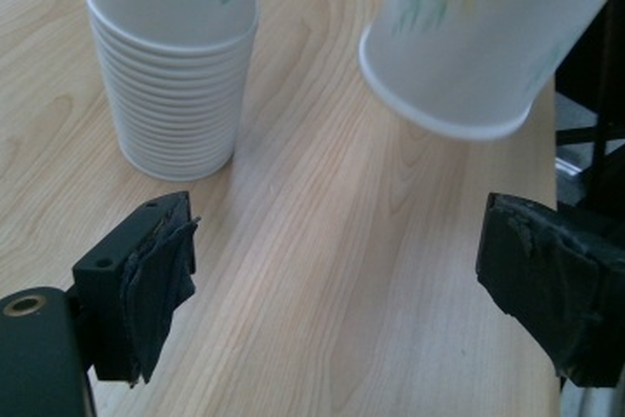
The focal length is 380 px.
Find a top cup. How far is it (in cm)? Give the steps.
Location: (190, 28)
Edge pixels: (108, 27), (254, 27)
Apparent size = 254 - 108 = 146 px
Physical size ≈ 5.8 cm
Distance = focal length * physical size / apparent size = 380 * 5.8 / 146 = 15.1 cm
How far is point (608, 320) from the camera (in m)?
0.065
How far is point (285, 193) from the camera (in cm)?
24.1
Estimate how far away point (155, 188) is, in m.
0.221
